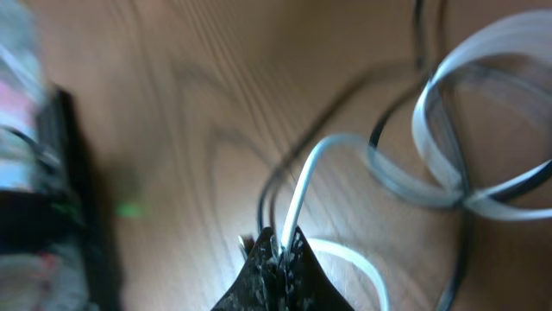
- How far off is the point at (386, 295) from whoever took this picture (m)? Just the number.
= 0.165
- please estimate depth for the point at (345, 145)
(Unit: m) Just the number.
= 0.198
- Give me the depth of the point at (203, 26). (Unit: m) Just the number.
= 0.299
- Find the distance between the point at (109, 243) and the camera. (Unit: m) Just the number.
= 0.286
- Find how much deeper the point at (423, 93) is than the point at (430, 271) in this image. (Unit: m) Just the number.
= 0.025
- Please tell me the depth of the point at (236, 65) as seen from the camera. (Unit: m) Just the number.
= 0.263
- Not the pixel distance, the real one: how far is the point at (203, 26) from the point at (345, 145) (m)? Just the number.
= 0.208
